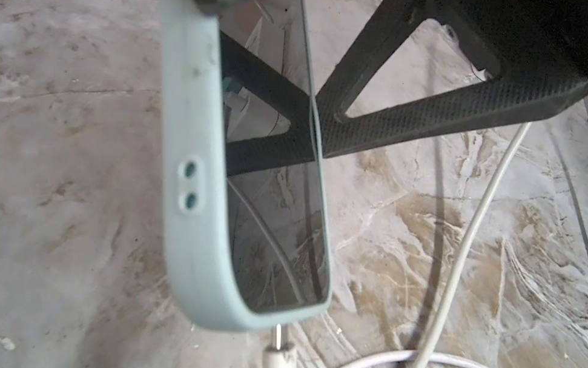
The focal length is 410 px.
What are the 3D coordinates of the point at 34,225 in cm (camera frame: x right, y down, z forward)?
(-9.9, 1.5, 15.2)

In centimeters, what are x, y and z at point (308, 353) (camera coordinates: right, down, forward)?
(0.6, 6.5, 16.3)

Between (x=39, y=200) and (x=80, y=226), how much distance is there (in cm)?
1.9

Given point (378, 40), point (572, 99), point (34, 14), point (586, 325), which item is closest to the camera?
point (572, 99)

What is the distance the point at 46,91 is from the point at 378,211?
0.17m

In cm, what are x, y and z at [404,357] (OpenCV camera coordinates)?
(4.8, 7.2, 17.7)

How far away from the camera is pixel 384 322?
7.24 inches

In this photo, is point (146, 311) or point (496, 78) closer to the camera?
point (496, 78)

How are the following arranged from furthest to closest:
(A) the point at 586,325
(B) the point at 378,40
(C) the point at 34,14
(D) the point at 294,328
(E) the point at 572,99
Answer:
1. (A) the point at 586,325
2. (C) the point at 34,14
3. (D) the point at 294,328
4. (B) the point at 378,40
5. (E) the point at 572,99

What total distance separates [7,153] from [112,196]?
44 mm

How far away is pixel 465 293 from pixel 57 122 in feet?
0.70

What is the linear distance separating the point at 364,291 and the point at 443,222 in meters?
0.07

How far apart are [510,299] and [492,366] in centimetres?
4.3

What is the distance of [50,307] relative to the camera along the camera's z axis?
5.43 inches

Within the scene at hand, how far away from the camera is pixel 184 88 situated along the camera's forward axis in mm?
63

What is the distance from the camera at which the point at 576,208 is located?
294 millimetres

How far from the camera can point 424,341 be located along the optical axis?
18.6 cm

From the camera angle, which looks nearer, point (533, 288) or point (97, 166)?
point (97, 166)

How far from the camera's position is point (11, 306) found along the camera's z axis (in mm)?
134

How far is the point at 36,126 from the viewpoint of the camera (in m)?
0.17

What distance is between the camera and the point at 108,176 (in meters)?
0.17

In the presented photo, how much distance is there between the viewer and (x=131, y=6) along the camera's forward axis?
0.24 m

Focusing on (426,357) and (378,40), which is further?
(426,357)
